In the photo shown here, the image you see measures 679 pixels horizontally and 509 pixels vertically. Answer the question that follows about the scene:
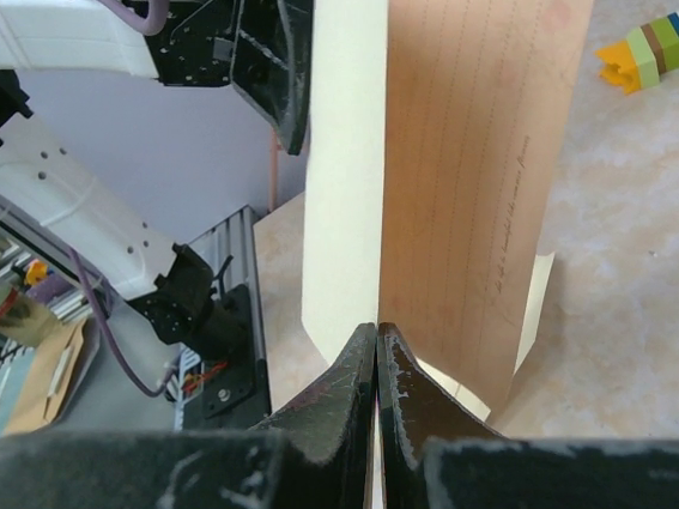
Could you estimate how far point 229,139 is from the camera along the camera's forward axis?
33.07 inches

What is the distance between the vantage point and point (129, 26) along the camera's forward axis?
1.112ft

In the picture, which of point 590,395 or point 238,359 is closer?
point 590,395

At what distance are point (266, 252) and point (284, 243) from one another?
0.032 meters

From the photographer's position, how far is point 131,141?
32.07 inches

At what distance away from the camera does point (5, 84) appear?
0.447m

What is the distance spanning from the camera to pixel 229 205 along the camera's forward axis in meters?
0.909

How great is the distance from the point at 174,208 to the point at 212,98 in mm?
202

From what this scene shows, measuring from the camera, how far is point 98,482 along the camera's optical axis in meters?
0.033

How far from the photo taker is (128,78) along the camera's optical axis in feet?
2.494

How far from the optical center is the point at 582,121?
0.577 metres

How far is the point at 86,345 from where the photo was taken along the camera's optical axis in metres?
0.876

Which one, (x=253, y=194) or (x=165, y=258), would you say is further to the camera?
(x=253, y=194)

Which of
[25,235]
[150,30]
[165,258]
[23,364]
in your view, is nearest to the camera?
[150,30]

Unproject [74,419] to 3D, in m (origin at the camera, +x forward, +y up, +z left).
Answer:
(0.758, -0.232, 0.369)

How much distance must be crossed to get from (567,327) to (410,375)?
0.370 metres

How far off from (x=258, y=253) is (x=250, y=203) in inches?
6.11

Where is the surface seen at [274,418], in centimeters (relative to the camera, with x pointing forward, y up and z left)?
(8.4, -2.6, 1.0)

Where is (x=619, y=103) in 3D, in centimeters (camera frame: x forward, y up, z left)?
(56.2, 17.3, -32.0)

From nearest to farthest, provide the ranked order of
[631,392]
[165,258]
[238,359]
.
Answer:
[631,392], [165,258], [238,359]

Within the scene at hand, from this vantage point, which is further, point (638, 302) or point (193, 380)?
point (193, 380)

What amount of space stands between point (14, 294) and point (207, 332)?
51.9 centimetres

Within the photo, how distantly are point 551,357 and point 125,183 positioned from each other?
0.702m
